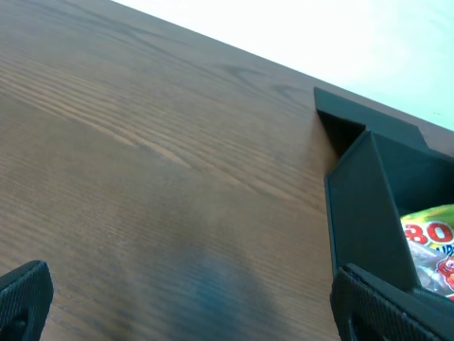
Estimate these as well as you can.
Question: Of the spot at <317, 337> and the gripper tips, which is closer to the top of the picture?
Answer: The gripper tips are closer to the top edge than the spot at <317, 337>.

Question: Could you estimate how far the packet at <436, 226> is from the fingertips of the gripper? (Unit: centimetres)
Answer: I'd put it at 34.1 centimetres.

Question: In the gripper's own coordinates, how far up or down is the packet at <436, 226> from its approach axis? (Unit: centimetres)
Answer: You'd move 11.9 centimetres down.

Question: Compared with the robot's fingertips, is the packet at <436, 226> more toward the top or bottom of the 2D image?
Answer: The packet at <436, 226> is nearer the top of the 2D image than the robot's fingertips.

